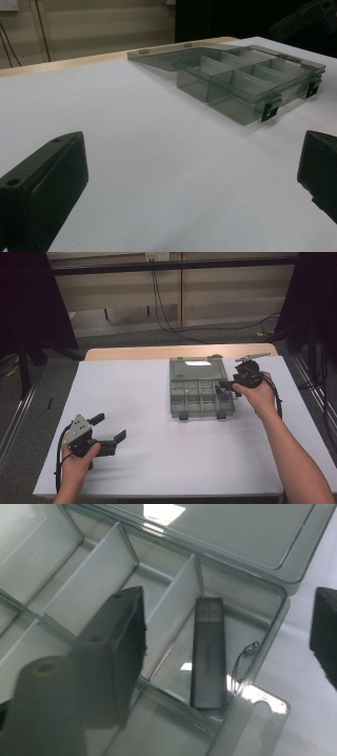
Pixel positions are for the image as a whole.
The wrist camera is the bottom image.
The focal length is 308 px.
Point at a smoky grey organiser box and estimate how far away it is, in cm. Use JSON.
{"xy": [89, 575], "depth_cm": 16.1}
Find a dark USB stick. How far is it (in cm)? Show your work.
Pixel: (209, 653)
Edge pixels: (208, 597), (208, 710)
Size in pixels = 710 − 597 = 113 px
Physical size ≈ 6.0 cm
Depth = focal length × physical size ÷ size in pixels = 308 × 6.0 ÷ 113 = 16.4 cm
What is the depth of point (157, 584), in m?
0.19
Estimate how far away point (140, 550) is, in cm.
19.2
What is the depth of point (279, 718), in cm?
11.7
